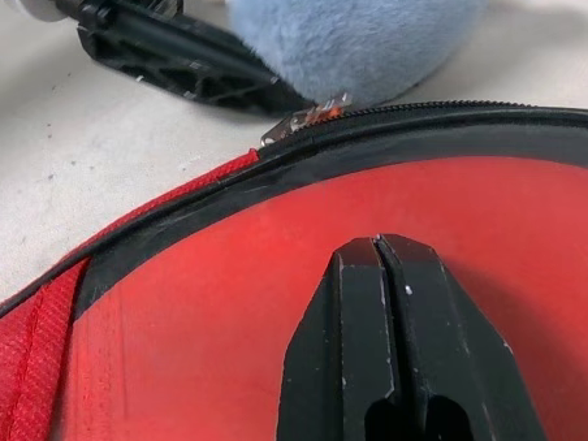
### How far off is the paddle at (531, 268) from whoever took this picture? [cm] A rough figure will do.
10

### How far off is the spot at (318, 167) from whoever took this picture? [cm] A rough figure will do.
13

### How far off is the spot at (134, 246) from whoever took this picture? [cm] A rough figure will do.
13

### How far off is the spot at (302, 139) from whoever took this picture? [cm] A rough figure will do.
13

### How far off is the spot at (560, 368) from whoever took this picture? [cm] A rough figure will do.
9

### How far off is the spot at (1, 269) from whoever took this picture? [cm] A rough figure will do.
17

